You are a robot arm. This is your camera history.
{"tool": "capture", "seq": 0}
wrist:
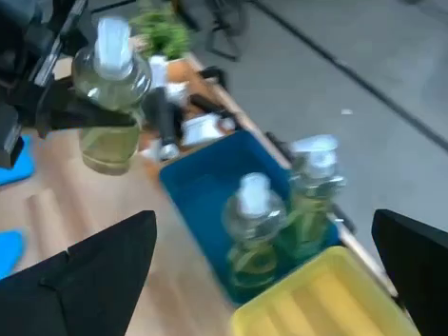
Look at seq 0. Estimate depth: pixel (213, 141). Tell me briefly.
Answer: The depth at pixel (213, 141) is 21.4 in.
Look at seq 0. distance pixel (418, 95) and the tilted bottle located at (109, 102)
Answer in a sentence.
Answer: The actual distance between pixel (418, 95) and the tilted bottle located at (109, 102) is close to 85.9 in.
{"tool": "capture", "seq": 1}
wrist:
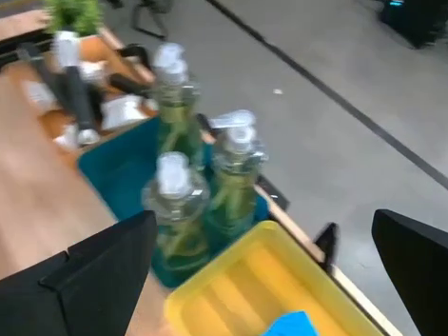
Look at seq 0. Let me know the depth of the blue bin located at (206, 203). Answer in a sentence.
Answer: In camera coordinates, the blue bin located at (206, 203) has a depth of 21.7 in.
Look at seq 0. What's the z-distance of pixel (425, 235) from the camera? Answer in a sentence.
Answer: The estimated depth of pixel (425, 235) from the camera is 3.1 in.
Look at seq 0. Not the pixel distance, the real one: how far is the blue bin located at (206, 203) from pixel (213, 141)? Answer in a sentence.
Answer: The segment joining the blue bin located at (206, 203) and pixel (213, 141) has a length of 4.3 in.
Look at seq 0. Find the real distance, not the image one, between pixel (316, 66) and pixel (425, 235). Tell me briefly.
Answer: The Euclidean distance from pixel (316, 66) to pixel (425, 235) measures 89.7 in.
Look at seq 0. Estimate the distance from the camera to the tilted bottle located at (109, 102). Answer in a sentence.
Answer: The range from the camera to the tilted bottle located at (109, 102) is 10.4 in.
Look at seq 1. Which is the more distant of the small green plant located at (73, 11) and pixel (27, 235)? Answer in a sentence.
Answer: Comparing how far the small green plant located at (73, 11) and pixel (27, 235) are from the camera, the farther is the small green plant located at (73, 11).
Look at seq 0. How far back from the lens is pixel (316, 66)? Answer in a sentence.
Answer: Seen from the camera, pixel (316, 66) lies at a depth of 84.6 in.
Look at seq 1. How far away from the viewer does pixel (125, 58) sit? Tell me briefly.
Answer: The picture puts pixel (125, 58) at a depth of 26.8 in.
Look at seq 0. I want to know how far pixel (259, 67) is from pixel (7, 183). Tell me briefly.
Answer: The Euclidean distance from pixel (259, 67) to pixel (7, 183) measures 73.3 in.
